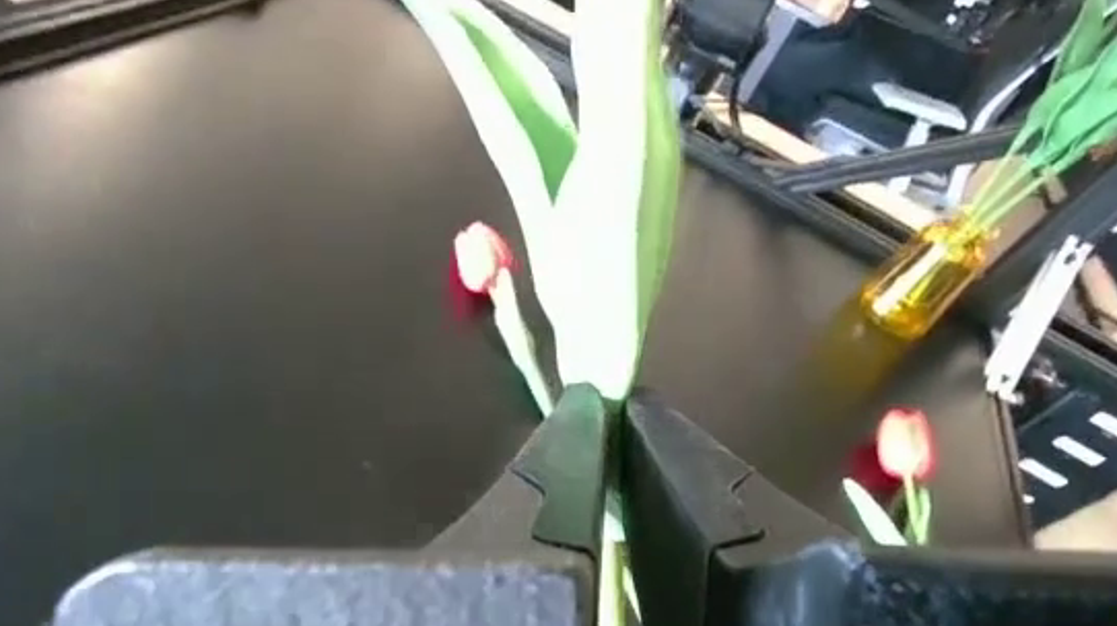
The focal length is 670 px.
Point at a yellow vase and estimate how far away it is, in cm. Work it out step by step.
Pixel: (934, 266)
Edge pixels: (878, 325), (976, 227)
Span in the image = √((976 - 878)² + (325 - 227)²) = 139 px
Actual span ≈ 10.7 cm
Distance = focal length · actual span / span in the image = 670 · 10.7 / 139 = 51.6 cm
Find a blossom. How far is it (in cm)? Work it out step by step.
Pixel: (903, 431)
Edge pixels: (905, 408), (905, 478)
Span in the image = 478 - 408 = 70 px
Actual span ≈ 4.6 cm
Distance = focal length · actual span / span in the image = 670 · 4.6 / 70 = 44.0 cm
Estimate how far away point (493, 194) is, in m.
0.507
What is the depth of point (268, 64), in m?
0.518
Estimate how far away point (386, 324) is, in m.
0.385
